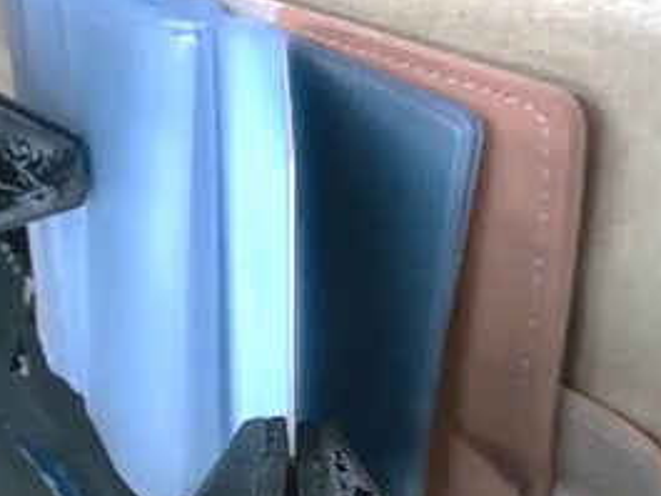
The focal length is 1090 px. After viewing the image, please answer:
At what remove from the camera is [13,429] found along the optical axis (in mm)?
325

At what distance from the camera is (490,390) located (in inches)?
5.93

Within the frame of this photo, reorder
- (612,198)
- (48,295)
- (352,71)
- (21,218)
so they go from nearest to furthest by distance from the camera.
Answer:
(612,198) → (352,71) → (21,218) → (48,295)

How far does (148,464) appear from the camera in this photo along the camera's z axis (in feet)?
0.691

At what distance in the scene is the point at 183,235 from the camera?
0.187 meters

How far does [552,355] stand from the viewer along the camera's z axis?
140 mm

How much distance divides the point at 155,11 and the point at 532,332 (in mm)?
85

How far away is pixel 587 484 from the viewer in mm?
145

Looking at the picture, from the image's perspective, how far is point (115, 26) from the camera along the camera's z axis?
19.0 centimetres

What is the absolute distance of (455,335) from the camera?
0.503 ft

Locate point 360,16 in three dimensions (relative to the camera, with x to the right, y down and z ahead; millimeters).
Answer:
(4, -34, 158)

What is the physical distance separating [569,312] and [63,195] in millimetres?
107

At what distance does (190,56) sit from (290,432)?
0.065m

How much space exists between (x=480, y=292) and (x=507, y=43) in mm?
34

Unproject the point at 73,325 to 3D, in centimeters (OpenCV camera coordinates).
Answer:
(-5.6, 1.7, 23.2)

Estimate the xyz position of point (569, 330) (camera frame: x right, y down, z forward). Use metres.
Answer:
(0.031, 0.011, 0.143)

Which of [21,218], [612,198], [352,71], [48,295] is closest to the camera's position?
[612,198]

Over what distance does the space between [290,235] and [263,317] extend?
1.7cm

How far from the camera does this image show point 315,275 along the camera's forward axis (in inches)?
6.73

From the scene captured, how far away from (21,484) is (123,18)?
0.193 metres

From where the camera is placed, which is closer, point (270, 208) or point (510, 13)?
point (510, 13)

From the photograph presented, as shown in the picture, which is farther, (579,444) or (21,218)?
(21,218)

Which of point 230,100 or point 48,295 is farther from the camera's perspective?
point 48,295
